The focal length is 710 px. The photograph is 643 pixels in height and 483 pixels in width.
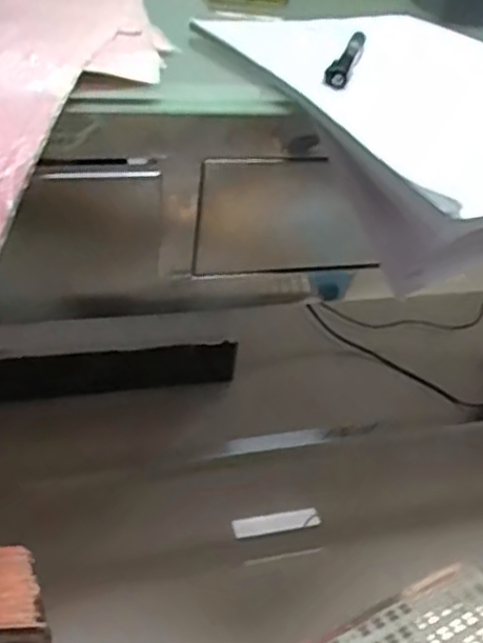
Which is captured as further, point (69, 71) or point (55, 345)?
point (55, 345)

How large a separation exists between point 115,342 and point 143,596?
1.401ft

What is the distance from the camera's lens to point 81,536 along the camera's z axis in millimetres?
1025

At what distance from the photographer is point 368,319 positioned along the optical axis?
1411 millimetres

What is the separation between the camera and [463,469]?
118.9 centimetres

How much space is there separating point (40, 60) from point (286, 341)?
991 mm

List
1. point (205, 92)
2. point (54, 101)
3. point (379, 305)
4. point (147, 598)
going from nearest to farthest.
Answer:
point (54, 101) < point (205, 92) < point (147, 598) < point (379, 305)

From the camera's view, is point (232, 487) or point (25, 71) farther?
point (232, 487)

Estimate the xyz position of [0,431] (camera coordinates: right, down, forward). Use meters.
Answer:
(-0.418, 0.191, 1.227)

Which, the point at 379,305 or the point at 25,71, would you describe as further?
the point at 379,305

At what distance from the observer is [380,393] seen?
5.005ft

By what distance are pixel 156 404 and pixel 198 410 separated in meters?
0.082

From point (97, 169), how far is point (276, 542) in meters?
0.795

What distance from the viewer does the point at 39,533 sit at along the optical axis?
39.57 inches

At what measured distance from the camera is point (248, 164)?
0.458 metres

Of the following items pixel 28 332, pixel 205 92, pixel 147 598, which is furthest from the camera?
pixel 28 332

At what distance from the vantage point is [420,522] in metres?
1.080

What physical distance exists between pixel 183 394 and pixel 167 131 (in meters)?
0.965

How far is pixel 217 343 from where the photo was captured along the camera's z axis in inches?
50.59

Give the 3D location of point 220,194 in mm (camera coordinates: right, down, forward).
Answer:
(-14, -84, 463)

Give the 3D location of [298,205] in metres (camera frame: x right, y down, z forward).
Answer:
(0.039, -0.080, 0.485)

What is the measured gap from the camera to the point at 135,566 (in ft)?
3.393

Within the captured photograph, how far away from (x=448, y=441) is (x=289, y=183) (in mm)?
847
